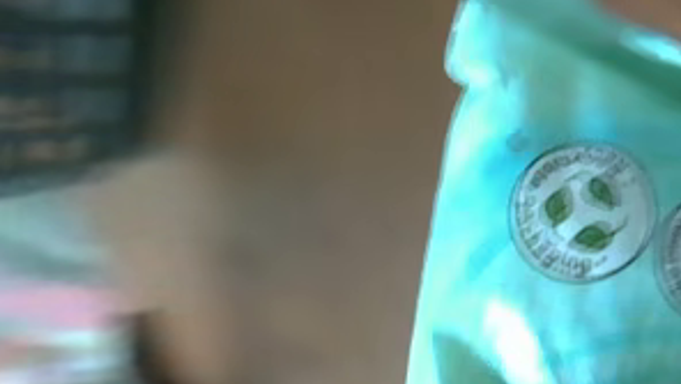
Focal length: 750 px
Work out how far the point at [222, 357] is from the camera's viewpoint.
a) 0.24 meters
b) 0.52 meters
b)
What depth does the camera see the point at [224, 254] at?
a) 0.23 meters
b) 0.50 meters
b)
dist the point at [205, 198] to the point at [222, 357]?
a) 0.11 meters
b) 0.03 meters
c) 0.05 meters
a)
